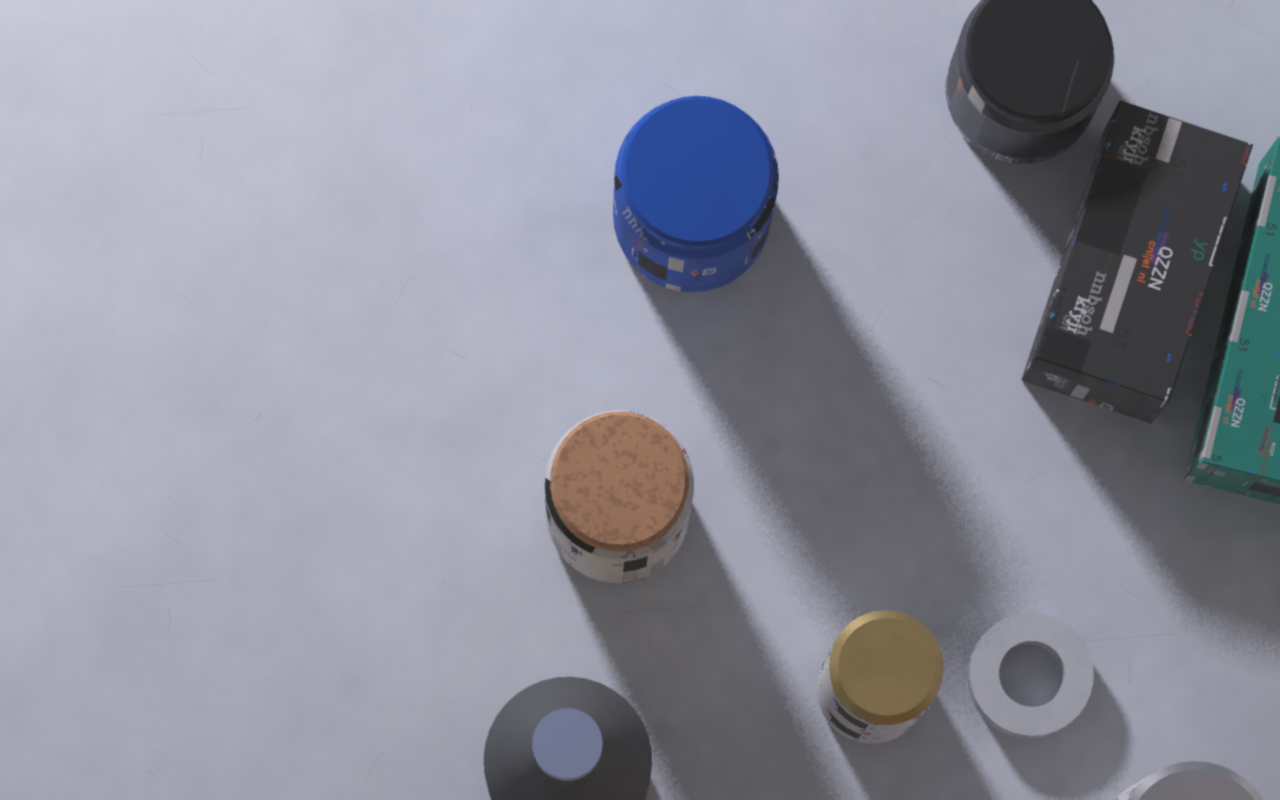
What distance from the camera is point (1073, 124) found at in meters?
2.507

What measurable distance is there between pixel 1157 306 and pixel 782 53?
236 millimetres

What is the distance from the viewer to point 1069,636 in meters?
2.542

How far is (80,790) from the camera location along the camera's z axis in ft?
8.350

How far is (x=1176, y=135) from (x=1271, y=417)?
0.142 meters

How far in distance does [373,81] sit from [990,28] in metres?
0.315

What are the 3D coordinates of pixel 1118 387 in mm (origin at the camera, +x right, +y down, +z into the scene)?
(228, -6, 2503)

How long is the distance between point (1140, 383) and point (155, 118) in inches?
19.78

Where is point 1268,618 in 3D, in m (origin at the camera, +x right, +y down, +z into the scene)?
(0.306, 0.106, 2.563)

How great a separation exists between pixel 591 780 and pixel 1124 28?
52.5 cm

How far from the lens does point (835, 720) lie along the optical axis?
8.238 ft

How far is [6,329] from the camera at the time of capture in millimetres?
2575

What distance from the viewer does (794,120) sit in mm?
2593

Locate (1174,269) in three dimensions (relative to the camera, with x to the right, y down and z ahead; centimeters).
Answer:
(25.5, -6.2, 250.6)

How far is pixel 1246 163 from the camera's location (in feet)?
8.246

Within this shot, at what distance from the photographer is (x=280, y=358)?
257.4 centimetres

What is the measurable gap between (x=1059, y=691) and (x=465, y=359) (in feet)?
1.088

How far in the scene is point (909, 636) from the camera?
2.425 meters
